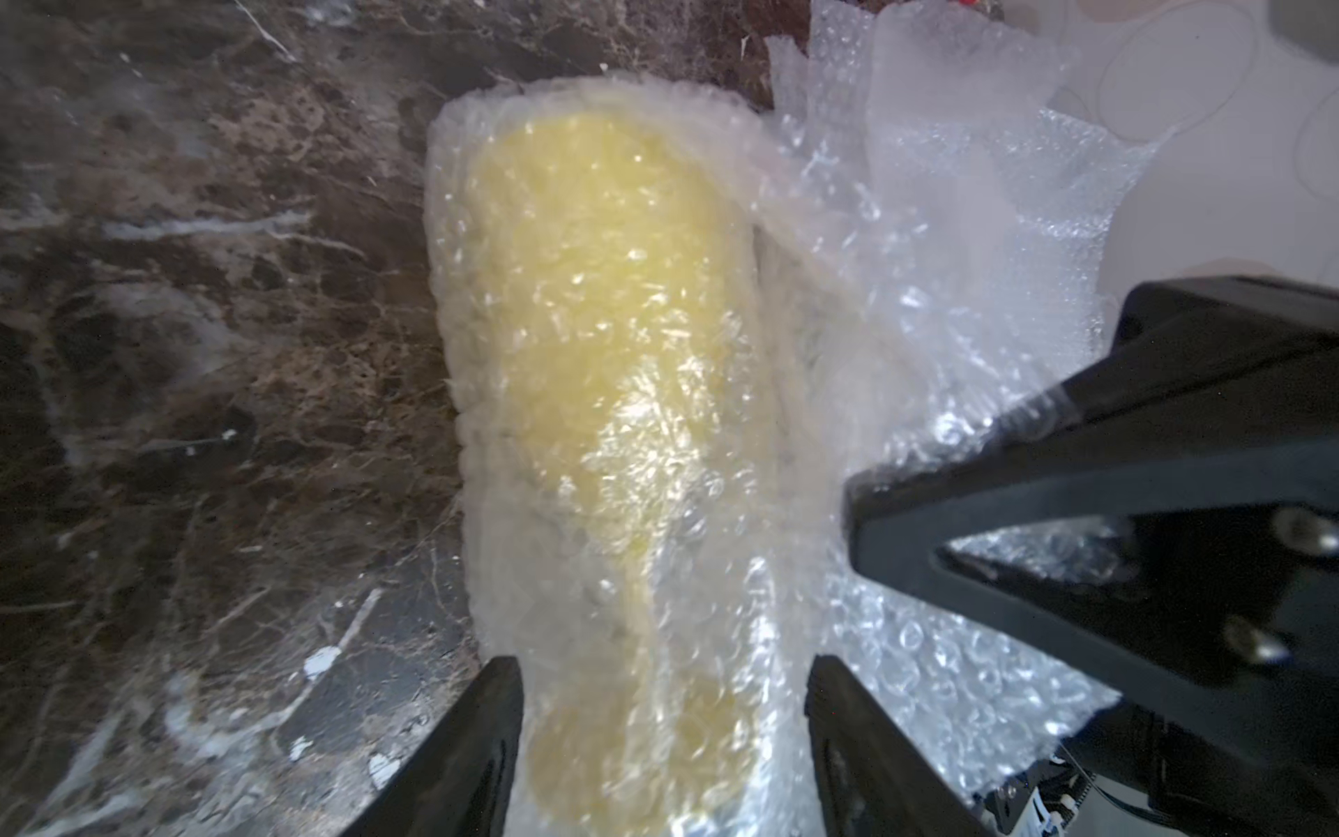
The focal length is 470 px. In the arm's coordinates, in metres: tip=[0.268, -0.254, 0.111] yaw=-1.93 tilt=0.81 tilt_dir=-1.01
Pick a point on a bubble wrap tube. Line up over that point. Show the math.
Bubble wrap tube: pixel (708, 341)
Spot straight below the gripper: (523, 593)
Error right in the picture ~ 0.021 m
Error up in the picture ~ 0.073 m
Picture right, in the arm's axes = (cos(yaw), sin(yaw)) = (cos(-1.93), sin(-1.93)) = (-0.352, -0.936)
Picture up, in the arm's axes = (-sin(yaw), cos(yaw)) = (0.936, -0.352)
Move = error right * picture right + error up * picture up = 0.021 * (-0.352, -0.936) + 0.073 * (0.936, -0.352) = (0.061, -0.045) m
Goal = tip + move = (0.268, -0.254) + (0.061, -0.045) = (0.329, -0.299) m
Length of the move = sqrt(0.061**2 + (-0.045)**2) = 0.076 m
Already lined up (within 0.02 m)? 0.076 >= 0.02, so no
